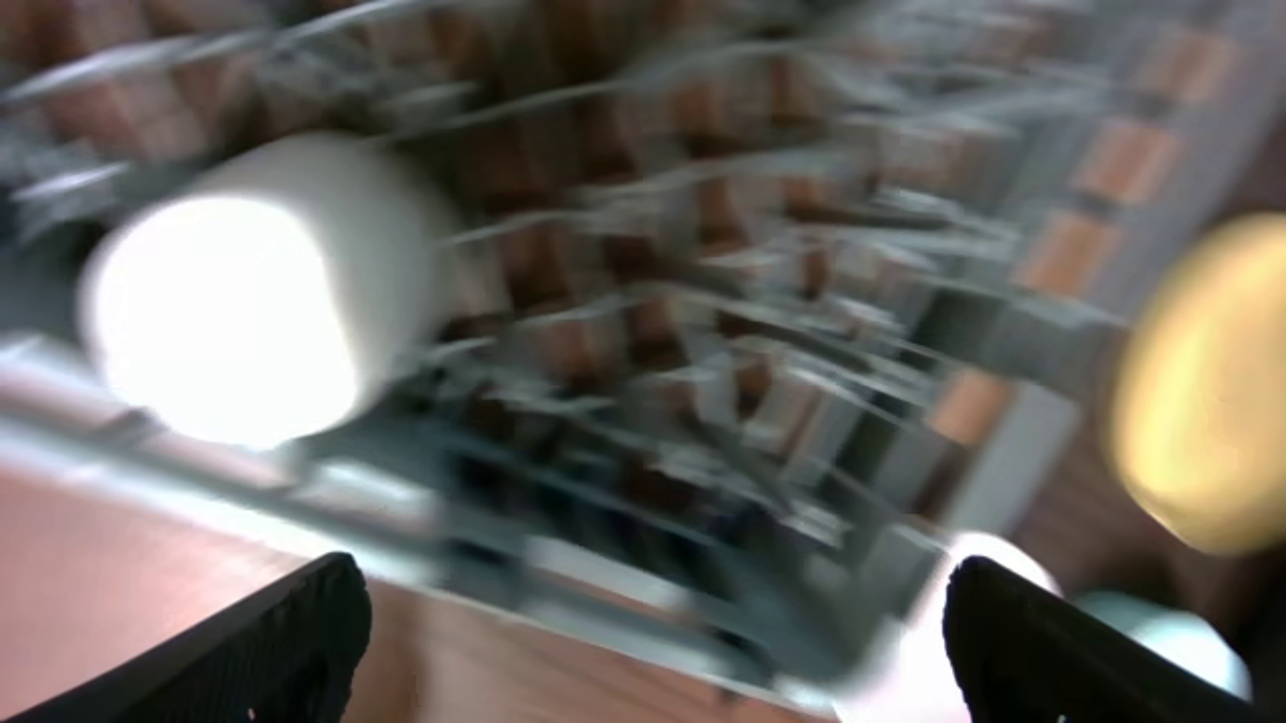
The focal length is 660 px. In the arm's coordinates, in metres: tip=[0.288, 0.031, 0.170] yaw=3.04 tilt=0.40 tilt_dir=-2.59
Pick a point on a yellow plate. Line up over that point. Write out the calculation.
Yellow plate: at (1198, 404)
Going straight down, the gripper lands at: (504, 358)
Gap right in the picture ~ 0.404 m
Gap up in the picture ~ -0.050 m
Picture right, in the arm's axes = (cos(yaw), sin(yaw)) = (cos(3.04), sin(3.04)) = (-0.995, 0.101)
Picture up, in the arm's axes = (-sin(yaw), cos(yaw)) = (-0.101, -0.995)
Move = gap right * picture right + gap up * picture up = 0.404 * (-0.995, 0.101) + (-0.050) * (-0.101, -0.995) = (-0.397, 0.091) m
Goal = tip + move = (0.288, 0.031) + (-0.397, 0.091) = (-0.109, 0.122) m
Distance to move = sqrt((-0.397)**2 + 0.091**2) = 0.407 m
Already lined up (within 0.02 m)? 0.407 >= 0.02, so no
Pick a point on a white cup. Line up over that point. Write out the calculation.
White cup: at (266, 294)
Going straight down, the gripper lands at: (504, 358)
Gap right in the picture ~ -0.059 m
Gap up in the picture ~ 0.036 m
Picture right, in the arm's axes = (cos(yaw), sin(yaw)) = (cos(3.04), sin(3.04)) = (-0.995, 0.101)
Picture up, in the arm's axes = (-sin(yaw), cos(yaw)) = (-0.101, -0.995)
Move = gap right * picture right + gap up * picture up = -0.059 * (-0.995, 0.101) + 0.036 * (-0.101, -0.995) = (0.055, -0.042) m
Goal = tip + move = (0.288, 0.031) + (0.055, -0.042) = (0.343, -0.011) m
Distance to move = sqrt(0.055**2 + (-0.042)**2) = 0.069 m
Already lined up (within 0.02 m)? 0.069 >= 0.02, so no
